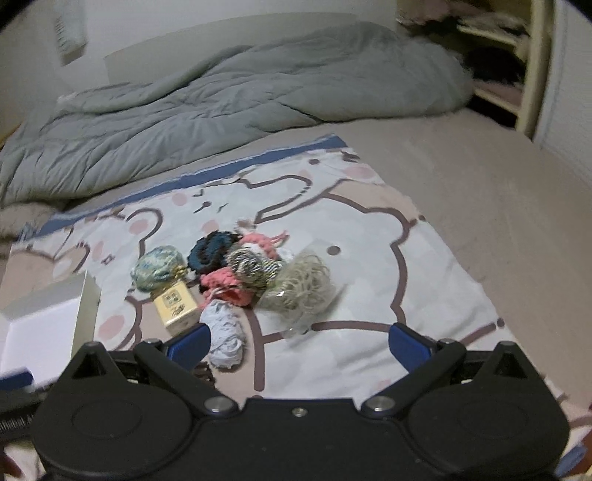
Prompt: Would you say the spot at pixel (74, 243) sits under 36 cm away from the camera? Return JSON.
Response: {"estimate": false}

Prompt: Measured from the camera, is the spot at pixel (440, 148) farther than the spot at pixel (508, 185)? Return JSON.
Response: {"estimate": true}

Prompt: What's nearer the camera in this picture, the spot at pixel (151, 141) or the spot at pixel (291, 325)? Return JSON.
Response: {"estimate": "spot at pixel (291, 325)"}

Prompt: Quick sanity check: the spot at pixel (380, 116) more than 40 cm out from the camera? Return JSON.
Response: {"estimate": true}

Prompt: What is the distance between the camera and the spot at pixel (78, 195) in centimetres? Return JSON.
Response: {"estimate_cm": 59.4}

